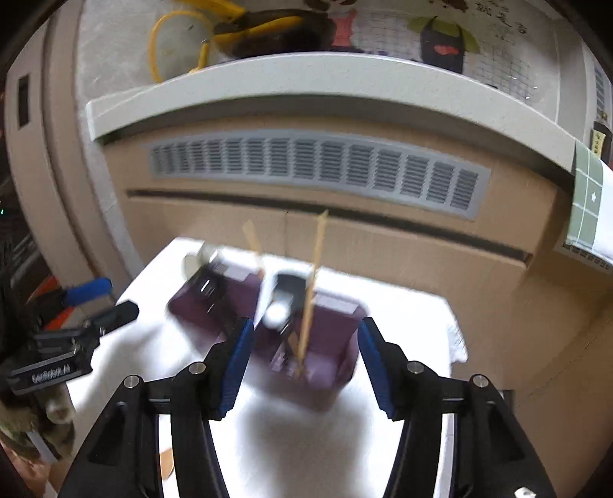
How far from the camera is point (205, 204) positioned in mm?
407

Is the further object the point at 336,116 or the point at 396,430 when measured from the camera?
the point at 336,116

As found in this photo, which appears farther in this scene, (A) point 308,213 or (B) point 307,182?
(A) point 308,213

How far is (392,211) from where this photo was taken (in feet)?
1.030

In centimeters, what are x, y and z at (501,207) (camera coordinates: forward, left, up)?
(24.8, -28.4, 7.6)

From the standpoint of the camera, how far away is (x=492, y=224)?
0.879 ft

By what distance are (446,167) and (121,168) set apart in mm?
654

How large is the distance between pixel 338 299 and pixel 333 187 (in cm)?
17.0

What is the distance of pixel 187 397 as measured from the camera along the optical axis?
2.34 inches

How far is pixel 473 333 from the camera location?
406mm

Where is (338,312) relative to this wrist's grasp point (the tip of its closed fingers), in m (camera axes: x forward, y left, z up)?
(0.089, -0.030, -0.013)

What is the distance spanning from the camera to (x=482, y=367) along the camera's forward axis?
47.9 cm

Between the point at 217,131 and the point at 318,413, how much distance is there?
410 millimetres

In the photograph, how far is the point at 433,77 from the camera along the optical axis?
0.170 meters

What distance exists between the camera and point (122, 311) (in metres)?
0.135

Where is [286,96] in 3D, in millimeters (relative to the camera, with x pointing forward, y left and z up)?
(254, 25, 214)

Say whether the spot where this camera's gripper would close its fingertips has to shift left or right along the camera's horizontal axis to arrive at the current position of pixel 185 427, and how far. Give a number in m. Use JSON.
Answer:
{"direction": "left", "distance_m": 0.035}

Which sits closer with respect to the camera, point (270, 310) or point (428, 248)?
point (270, 310)

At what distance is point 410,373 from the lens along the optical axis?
0.238 feet

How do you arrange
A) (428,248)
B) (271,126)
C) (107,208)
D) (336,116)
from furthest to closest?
(107,208) > (428,248) > (271,126) > (336,116)

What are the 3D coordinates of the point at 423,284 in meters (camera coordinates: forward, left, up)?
(0.371, -0.205, -0.042)

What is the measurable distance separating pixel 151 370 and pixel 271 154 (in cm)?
35.0

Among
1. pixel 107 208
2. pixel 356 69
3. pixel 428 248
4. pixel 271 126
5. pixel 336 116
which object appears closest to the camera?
pixel 356 69

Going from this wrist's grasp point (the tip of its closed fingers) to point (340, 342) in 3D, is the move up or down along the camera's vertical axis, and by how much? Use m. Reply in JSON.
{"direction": "down", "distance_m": 0.053}

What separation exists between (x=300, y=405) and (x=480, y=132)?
399 mm

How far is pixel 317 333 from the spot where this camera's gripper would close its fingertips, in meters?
0.130

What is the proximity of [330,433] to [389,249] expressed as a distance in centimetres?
27.4
